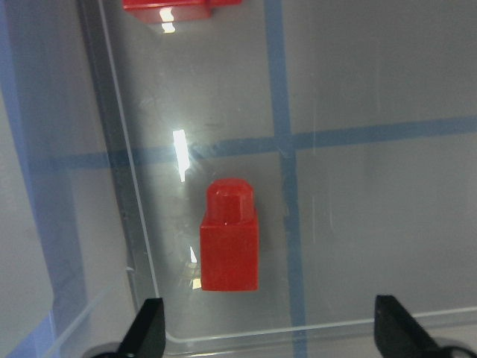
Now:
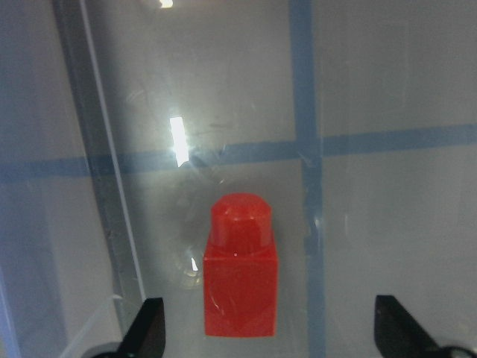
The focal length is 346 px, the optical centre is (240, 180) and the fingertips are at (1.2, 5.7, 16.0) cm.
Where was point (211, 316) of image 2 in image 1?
[207, 274]
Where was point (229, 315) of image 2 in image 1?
[221, 272]
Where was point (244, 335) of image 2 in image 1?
[232, 289]
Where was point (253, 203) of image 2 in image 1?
[239, 184]
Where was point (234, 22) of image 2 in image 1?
[223, 43]
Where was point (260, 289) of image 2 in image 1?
[245, 251]
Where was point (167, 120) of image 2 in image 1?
[171, 121]
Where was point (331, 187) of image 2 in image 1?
[304, 175]
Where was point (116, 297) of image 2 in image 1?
[129, 269]
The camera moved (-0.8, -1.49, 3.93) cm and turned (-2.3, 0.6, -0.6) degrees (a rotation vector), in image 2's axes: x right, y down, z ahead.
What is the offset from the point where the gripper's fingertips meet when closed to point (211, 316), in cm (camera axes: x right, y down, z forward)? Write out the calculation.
In image 1: (207, 274)
Lens distortion: small
Corrected for the turn = (207, 274) rotated by (2.3, -0.6, 0.6) degrees = (203, 259)
Shift in y = 259 - 316 = -57 px
Pixels from centre = 259 - 180 = 79 px
Depth = (focal length * move down - pixels from centre * move ahead) / shift = (346 * (-1.49) - 79 * 3.93) / (-57) = (-515.54 - 310.47) / (-57) = -826.01 / (-57) = 14.5 cm
Right of the camera = (x - centre x) * depth / focal length = (211 - 240) * 14.5 / 346 = -1.2 cm
Down from the camera = (y - centre y) * depth / focal length = (316 - 180) * 14.5 / 346 = 5.7 cm
From the fingertips = (right, down, depth) - fingertips = (-1.2, 5.7, 14.5) - (1.2, 5.7, 16.0) = (-2.4, 0.0, -1.5) cm
Between the fingers? maybe
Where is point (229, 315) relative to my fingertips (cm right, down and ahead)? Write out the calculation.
In image 1: (221, 272)
Lens distortion: small
Corrected for the turn = (221, 272) rotated by (2.3, -0.6, 0.6) degrees = (217, 257)
Shift in y = 257 - 315 = -58 px
Pixels from centre = 257 - 180 = 77 px
Depth = (focal length * move down - pixels from centre * move ahead) / shift = (346 * (-1.49) - 77 * 3.93) / (-58) = (-515.54 - 302.61) / (-58) = -818.15 / (-58) = 14.1 cm
Right of the camera = (x - centre x) * depth / focal length = (229 - 240) * 14.1 / 346 = -0.4 cm
Down from the camera = (y - centre y) * depth / focal length = (315 - 180) * 14.1 / 346 = 5.5 cm
From the fingertips = (right, down, depth) - fingertips = (-0.4, 5.5, 14.1) - (1.2, 5.7, 16.0) = (-1.6, -0.2, -1.9) cm
Between the fingers? yes
